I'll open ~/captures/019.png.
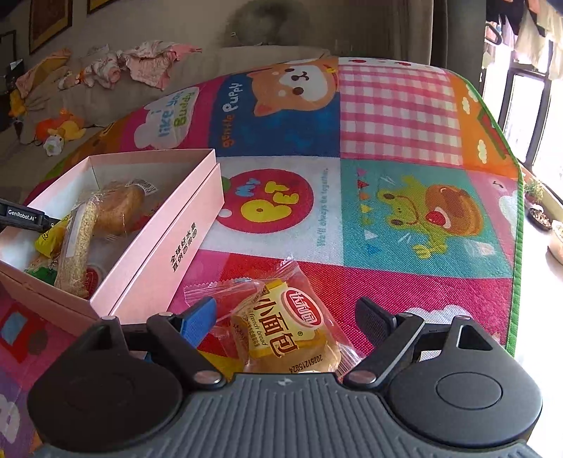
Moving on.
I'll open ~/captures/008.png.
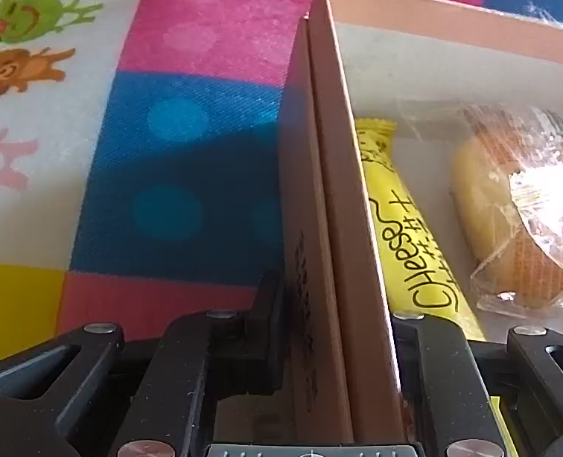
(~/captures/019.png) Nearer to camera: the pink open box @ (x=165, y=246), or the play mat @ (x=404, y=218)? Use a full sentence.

Of the pink open box @ (x=165, y=246) and the play mat @ (x=404, y=218), the camera is closer to the pink open box.

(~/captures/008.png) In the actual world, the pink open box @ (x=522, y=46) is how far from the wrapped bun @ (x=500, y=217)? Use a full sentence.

The vector from the pink open box @ (x=522, y=46) to the wrapped bun @ (x=500, y=217) has a length of 72 millimetres.

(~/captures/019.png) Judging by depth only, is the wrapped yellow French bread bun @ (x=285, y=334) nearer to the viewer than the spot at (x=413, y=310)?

Yes

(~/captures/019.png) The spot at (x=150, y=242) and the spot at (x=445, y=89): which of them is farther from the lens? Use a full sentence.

Out of the spot at (x=150, y=242) and the spot at (x=445, y=89), the one further from the camera is the spot at (x=445, y=89).

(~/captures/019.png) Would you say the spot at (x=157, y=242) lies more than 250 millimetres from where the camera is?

No

